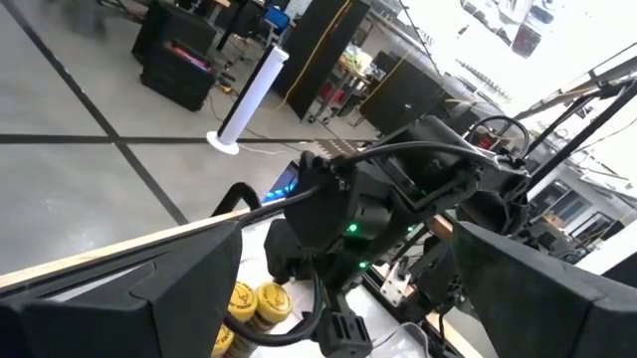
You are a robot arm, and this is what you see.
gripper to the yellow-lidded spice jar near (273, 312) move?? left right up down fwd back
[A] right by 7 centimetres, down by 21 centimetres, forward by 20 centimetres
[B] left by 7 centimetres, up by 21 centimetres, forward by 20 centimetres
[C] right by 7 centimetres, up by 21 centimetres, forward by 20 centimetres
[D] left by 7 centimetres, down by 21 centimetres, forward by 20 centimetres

D

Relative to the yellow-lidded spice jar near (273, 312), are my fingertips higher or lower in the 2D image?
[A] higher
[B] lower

A

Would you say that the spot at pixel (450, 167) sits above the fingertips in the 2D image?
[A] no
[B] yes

B

